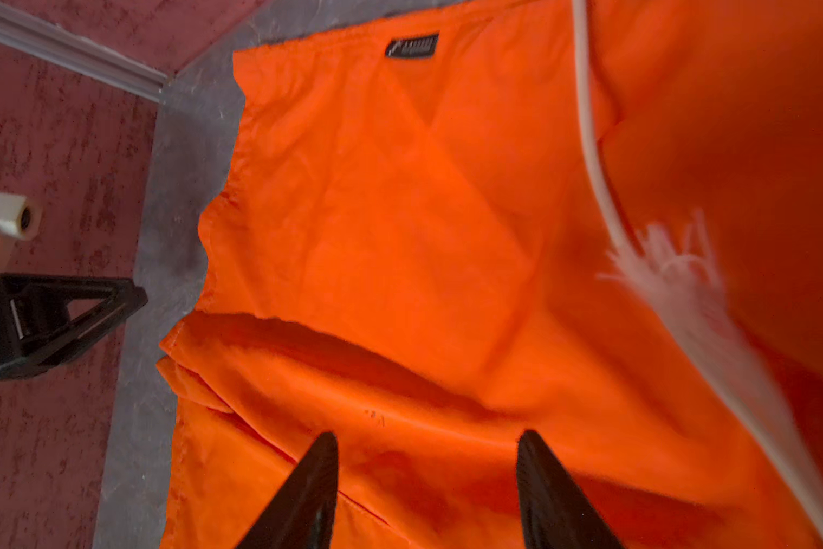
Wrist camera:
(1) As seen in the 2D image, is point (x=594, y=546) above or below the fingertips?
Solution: Point (x=594, y=546) appears below the fingertips in the 2D image.
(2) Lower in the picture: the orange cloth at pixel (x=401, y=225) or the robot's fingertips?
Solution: In the picture, the robot's fingertips appear lower than the orange cloth at pixel (x=401, y=225).
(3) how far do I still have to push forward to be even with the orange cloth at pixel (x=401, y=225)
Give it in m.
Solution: That'd be 0.133m.
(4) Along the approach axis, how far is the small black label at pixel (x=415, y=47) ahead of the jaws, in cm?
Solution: Something like 18.9cm.
